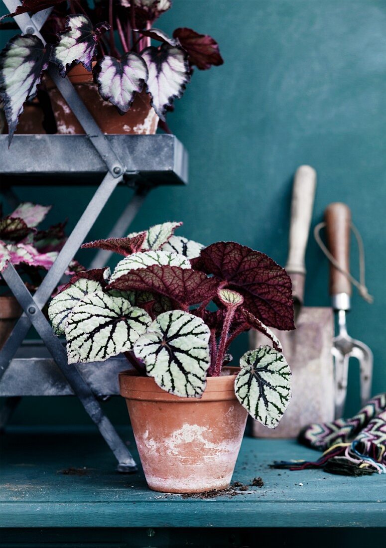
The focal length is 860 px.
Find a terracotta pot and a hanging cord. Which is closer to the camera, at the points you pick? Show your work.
Terracotta pot: pixel (185, 433), depth ≈ 79.7 cm
Hanging cord: pixel (336, 266), depth ≈ 109.8 cm
Comparison: 79.7 < 109.8
Closer to the camera: terracotta pot
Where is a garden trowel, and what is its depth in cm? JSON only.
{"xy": [307, 332], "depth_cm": 109.4}
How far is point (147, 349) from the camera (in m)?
0.767
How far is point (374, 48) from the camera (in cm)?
113.9
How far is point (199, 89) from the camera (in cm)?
114.7
